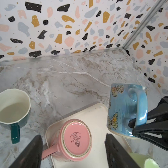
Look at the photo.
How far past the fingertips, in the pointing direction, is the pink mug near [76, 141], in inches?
About 4.1 inches.

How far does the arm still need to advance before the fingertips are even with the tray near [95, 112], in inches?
About 10.8 inches.

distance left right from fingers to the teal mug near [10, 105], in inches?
Left: 6.8 inches.

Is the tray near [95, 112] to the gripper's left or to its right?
Right.

